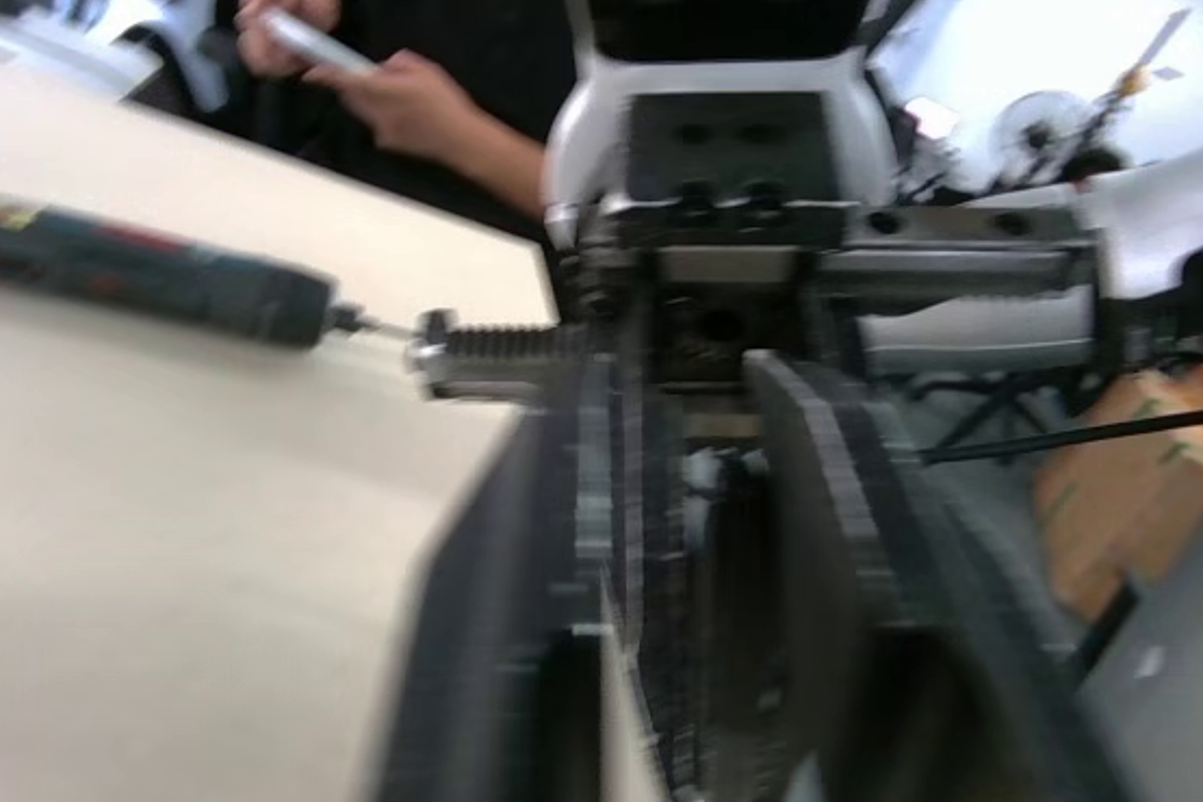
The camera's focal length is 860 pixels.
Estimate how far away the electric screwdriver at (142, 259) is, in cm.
38.3
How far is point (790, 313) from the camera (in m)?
0.139
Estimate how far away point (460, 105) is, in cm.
87.7
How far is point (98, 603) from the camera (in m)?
0.262
